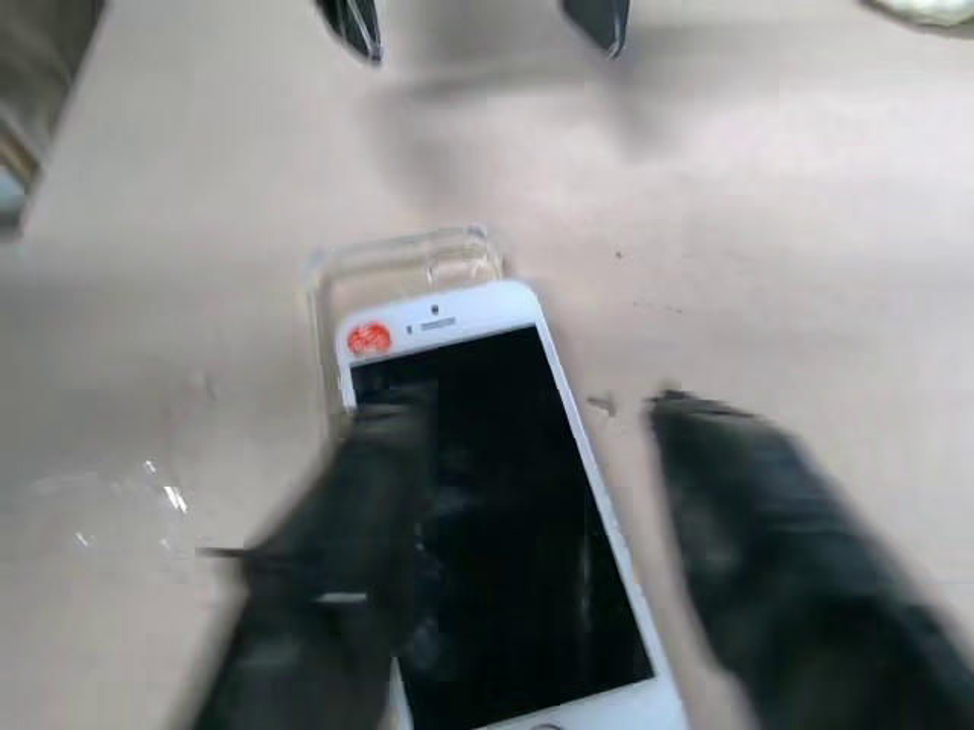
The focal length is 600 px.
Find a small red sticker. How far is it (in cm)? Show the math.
Location: (370, 338)
Endpoints: (347, 339), (390, 339)
Size in the image = 390 - 347 = 43 px
Physical size: about 1.1 cm
Distance from the camera = focal length * physical size / size in the image = 600 * 1.1 / 43 = 15.3 cm
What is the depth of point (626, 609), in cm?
12.7
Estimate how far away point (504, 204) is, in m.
0.189
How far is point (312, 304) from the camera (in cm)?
17.0
